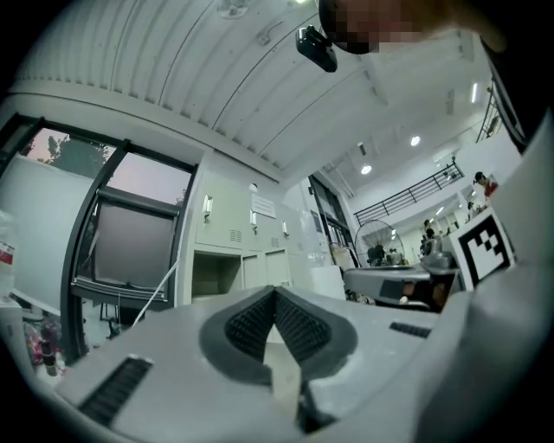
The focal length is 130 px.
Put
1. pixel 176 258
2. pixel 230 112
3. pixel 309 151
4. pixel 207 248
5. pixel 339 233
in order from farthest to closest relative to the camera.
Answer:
pixel 339 233 → pixel 309 151 → pixel 230 112 → pixel 176 258 → pixel 207 248

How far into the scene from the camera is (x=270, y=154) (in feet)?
5.876

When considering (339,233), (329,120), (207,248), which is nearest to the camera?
(207,248)

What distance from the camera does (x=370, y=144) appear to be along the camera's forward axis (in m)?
3.813

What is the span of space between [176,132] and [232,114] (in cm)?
65.5

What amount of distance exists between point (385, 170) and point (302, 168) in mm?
5934

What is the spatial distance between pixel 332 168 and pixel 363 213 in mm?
2737

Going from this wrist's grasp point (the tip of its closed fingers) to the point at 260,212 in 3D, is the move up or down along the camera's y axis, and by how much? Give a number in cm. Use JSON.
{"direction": "up", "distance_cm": 11.8}

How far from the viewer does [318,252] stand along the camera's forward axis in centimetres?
136.1

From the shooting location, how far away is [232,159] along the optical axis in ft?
5.089

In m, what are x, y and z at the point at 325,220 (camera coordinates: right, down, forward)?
(1.384, -0.046, 3.534)

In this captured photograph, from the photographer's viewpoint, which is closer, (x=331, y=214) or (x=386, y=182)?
(x=331, y=214)

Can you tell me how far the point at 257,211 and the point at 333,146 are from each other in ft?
4.574

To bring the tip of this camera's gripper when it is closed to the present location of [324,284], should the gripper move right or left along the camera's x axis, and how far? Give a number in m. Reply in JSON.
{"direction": "right", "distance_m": 0.390}

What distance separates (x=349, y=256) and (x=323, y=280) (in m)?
1.876

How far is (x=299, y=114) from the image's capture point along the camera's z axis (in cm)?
128.3

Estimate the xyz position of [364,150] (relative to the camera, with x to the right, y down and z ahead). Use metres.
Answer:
(3.226, -2.598, 3.905)

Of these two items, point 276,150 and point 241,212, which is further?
point 276,150

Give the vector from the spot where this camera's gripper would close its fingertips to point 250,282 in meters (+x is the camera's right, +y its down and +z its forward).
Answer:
(-0.138, 0.251, 0.504)

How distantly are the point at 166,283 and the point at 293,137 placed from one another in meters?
2.107

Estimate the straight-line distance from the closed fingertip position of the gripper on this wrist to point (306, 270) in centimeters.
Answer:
98.0

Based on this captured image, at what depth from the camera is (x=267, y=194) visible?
176.9 cm

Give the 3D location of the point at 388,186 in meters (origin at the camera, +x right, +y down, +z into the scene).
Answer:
(5.102, -1.622, 4.806)

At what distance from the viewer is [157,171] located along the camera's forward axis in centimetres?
111.8

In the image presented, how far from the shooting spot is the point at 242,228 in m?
0.737

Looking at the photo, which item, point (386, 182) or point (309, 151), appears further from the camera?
point (386, 182)

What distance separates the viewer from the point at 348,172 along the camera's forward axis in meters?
5.093
